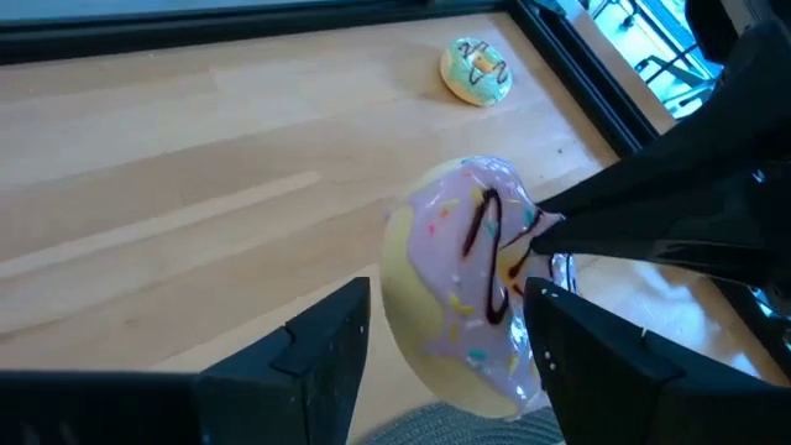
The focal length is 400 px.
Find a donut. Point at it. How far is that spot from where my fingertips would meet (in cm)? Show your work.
Where the fingertips would meet: pixel (436, 296), depth ≈ 11.0 cm
Donut: pixel (473, 67), depth ≈ 43.0 cm
Forward = object depth - fingertip depth = 43.0 - 11.0 = 32.0 cm
Right of the fingertips ≈ 7.0 cm
Down from the fingertips ≈ -19.1 cm
Distance = √(forward² + right² + down²) = √(32.0² + 7.0² + (-19.1)²) = 37.9 cm
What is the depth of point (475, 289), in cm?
12.0
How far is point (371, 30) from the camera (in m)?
0.44
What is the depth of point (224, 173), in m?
0.31
